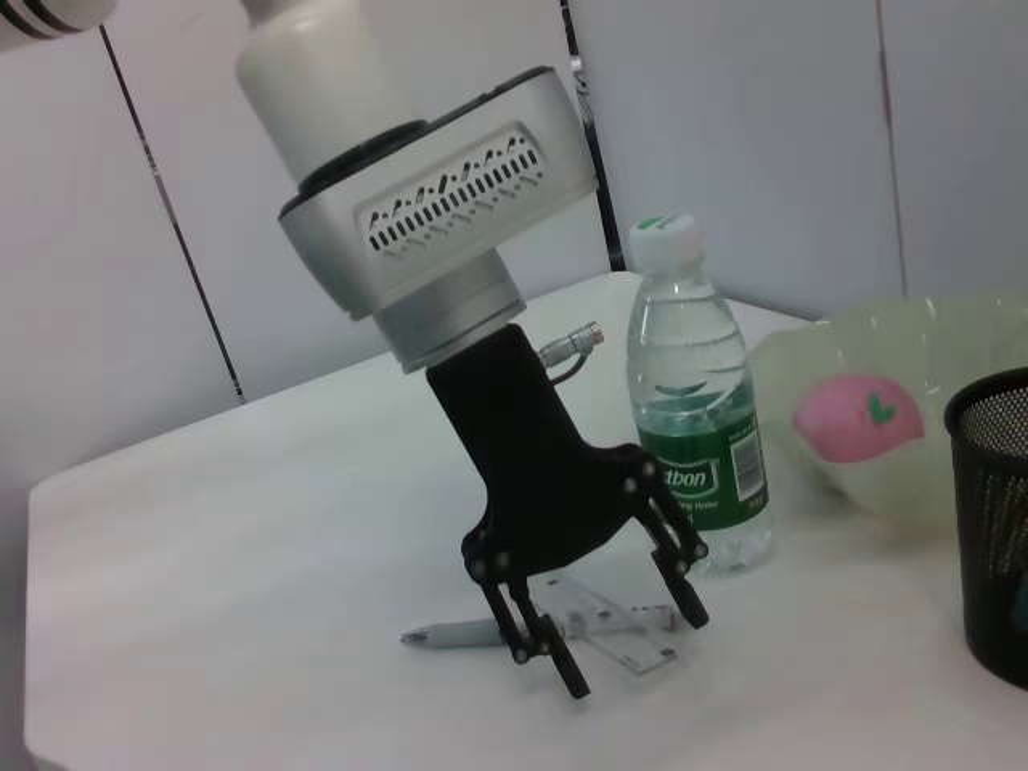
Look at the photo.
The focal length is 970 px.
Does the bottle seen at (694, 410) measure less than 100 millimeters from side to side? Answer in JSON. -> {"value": true}
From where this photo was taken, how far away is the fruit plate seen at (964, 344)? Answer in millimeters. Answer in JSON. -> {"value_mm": 602}
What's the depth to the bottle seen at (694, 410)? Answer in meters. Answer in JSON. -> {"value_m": 0.456}
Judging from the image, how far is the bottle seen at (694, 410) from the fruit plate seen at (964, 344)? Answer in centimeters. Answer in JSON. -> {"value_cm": 24.2}
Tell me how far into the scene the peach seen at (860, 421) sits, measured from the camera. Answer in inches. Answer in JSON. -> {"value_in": 20.0}
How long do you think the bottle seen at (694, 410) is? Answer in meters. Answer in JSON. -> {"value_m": 0.182}
